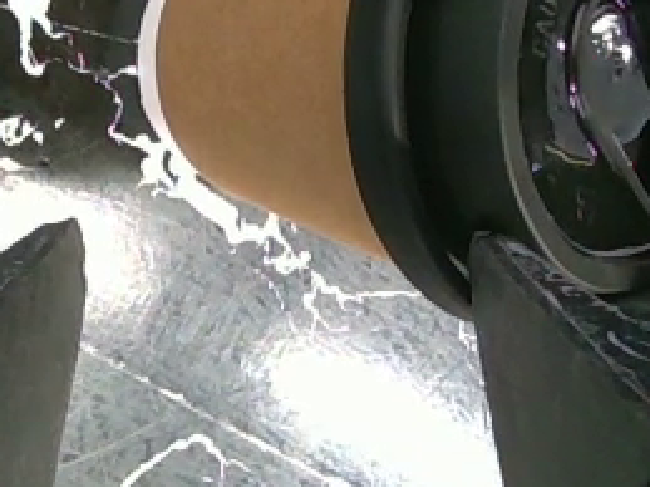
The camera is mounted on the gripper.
### quick check: the spot at pixel column 264, row 176 or the spot at pixel column 96, row 264 closer to cam?
The spot at pixel column 264, row 176

### How far back from the spot at pixel column 21, row 292 is the spot at pixel column 262, row 390 along the optical axis? (in cm)
Approx. 13.7 centimetres

### Identify whichever of the spot at pixel column 648, row 445 and the spot at pixel column 279, row 327 lies farther from the camera.
The spot at pixel column 279, row 327

### Determine the distance from the spot at pixel column 264, row 176 to the spot at pixel column 648, row 445. (in cm)
Approx. 10.8 centimetres

### Distance of the spot at pixel column 229, row 475 from the lens? (in cm)
Approx. 24.9 centimetres

### Measure the spot at pixel column 21, row 292 to the spot at pixel column 229, row 475, straight line. (in cm)
Approx. 14.5 centimetres

